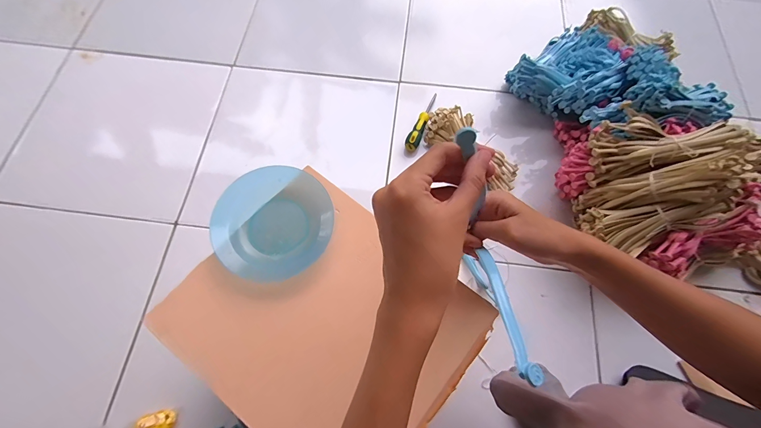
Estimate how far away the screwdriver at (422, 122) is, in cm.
69.8
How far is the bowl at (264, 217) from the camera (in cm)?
36.0
